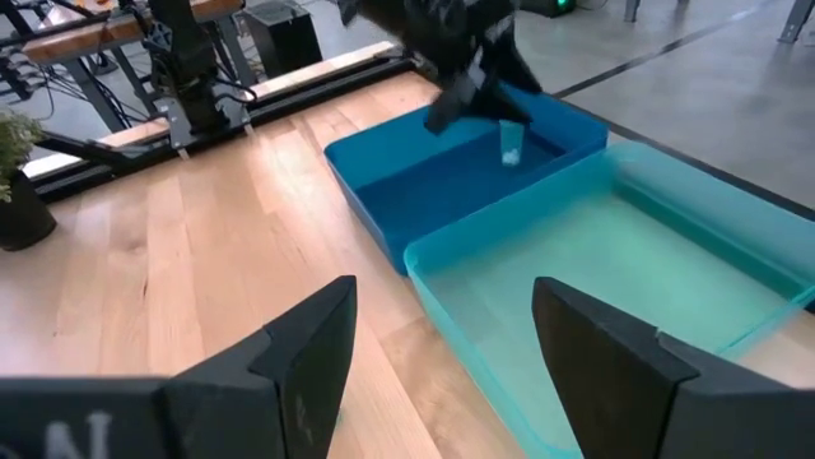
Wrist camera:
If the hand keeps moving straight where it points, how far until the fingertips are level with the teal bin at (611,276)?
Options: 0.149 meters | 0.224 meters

0.224 meters

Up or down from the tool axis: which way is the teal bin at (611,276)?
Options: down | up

down

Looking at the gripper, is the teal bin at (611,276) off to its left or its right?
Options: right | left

right

